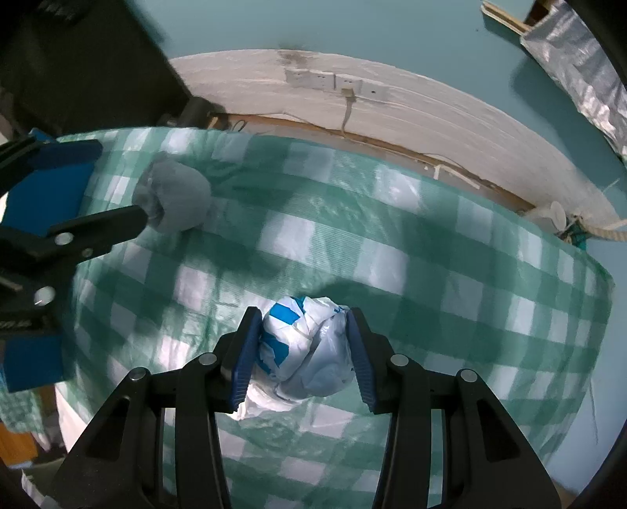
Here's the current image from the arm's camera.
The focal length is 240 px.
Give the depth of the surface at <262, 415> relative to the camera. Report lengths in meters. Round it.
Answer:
0.15 m
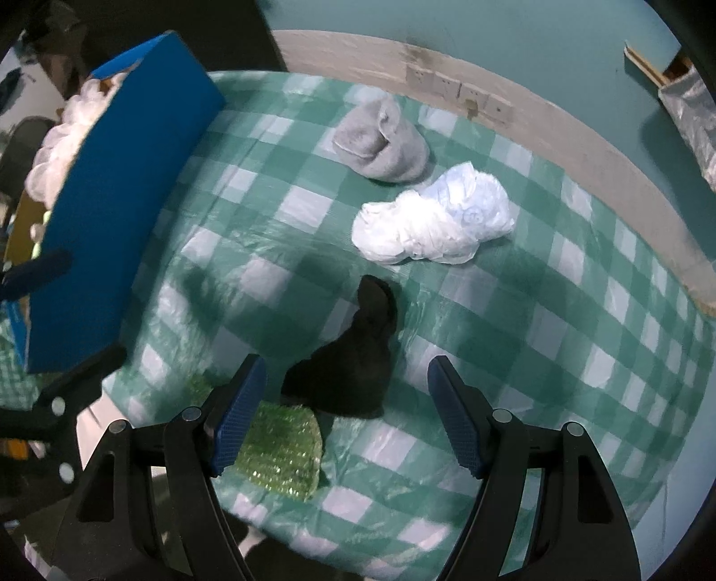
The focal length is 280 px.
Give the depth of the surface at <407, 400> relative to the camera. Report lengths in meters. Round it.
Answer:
0.16 m
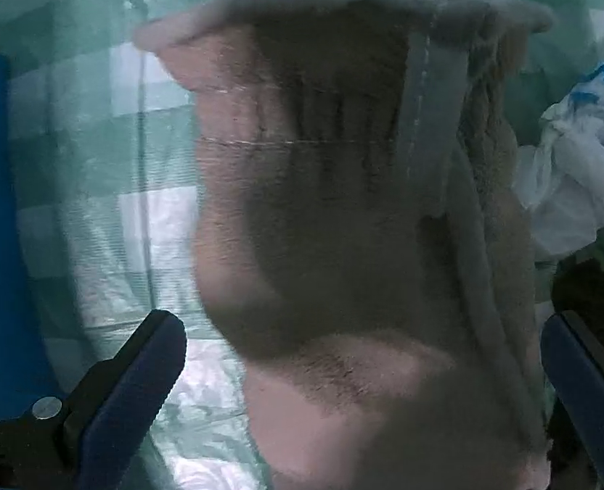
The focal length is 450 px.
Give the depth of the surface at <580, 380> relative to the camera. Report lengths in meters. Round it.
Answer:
0.09 m
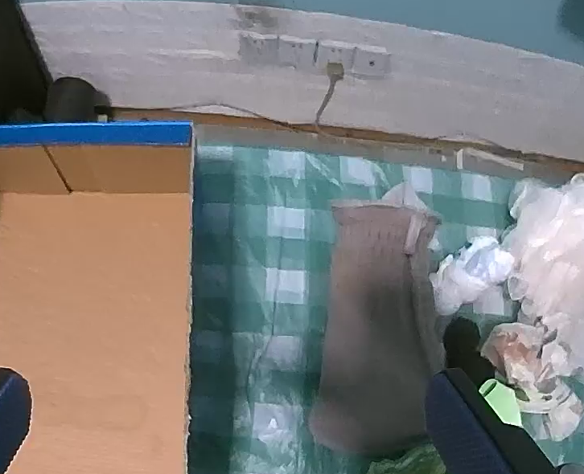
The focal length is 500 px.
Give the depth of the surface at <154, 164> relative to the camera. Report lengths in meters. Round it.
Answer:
0.39 m
